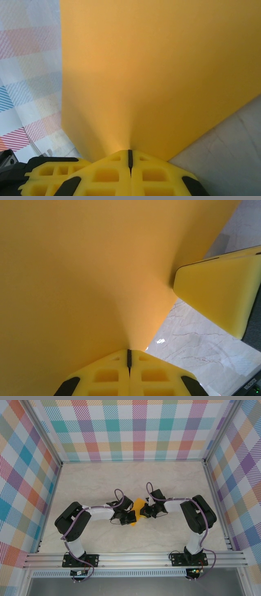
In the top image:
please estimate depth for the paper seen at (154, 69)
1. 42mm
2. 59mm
2.
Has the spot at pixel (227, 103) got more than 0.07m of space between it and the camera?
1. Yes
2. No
2.
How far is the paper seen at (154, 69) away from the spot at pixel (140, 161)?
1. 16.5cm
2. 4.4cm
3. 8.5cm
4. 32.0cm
2.
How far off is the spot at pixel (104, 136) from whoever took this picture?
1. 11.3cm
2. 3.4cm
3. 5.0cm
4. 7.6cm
1.
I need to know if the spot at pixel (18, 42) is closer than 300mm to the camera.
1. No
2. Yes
2.
